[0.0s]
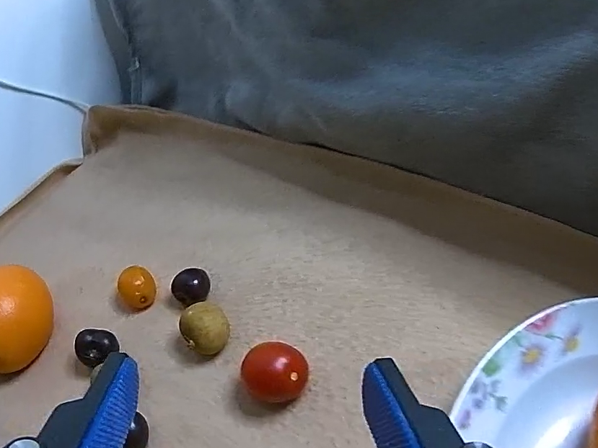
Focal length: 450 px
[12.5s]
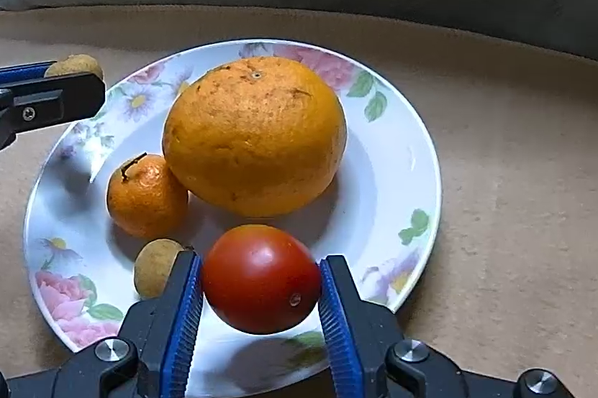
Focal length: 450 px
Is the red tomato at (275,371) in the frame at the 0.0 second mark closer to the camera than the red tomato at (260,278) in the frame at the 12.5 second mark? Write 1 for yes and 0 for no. 0
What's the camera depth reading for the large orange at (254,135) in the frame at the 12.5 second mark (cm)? ~15.5 centimeters.
